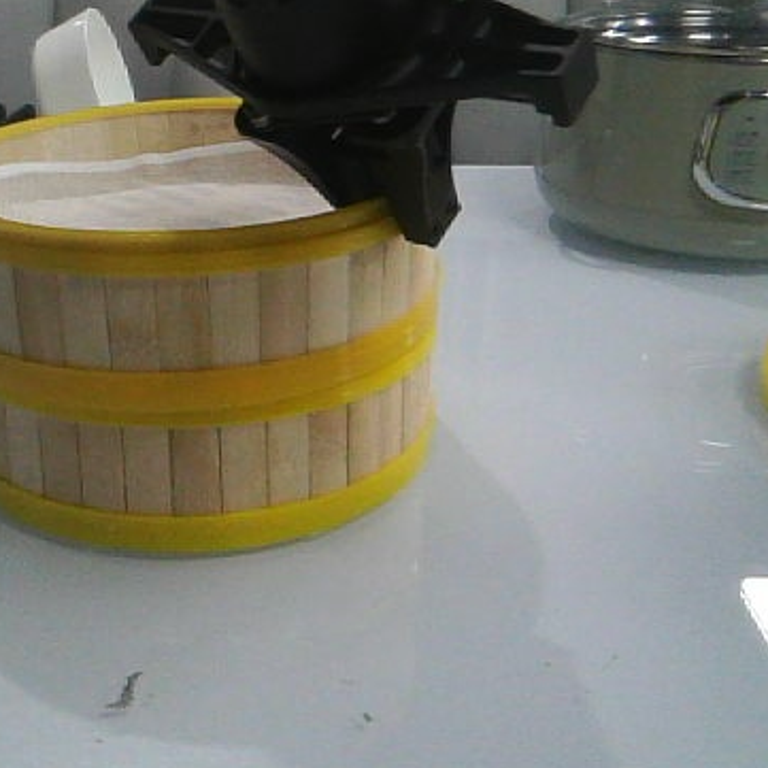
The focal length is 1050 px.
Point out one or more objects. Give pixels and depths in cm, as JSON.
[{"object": "bamboo steamer tray yellow rim", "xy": [169, 254], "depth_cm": 35.1}, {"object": "grey armchair", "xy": [488, 132], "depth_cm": 108.2}, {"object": "grey electric cooking pot", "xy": [743, 115], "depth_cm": 62.8}]
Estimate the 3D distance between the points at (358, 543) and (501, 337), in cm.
22.9
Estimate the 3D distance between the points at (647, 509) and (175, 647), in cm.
20.7
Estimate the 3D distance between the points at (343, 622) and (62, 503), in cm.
11.6
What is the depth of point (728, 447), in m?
0.479
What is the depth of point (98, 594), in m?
0.384
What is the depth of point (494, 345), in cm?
59.0
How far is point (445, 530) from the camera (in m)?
0.422
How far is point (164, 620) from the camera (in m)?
0.372
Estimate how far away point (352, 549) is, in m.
0.410
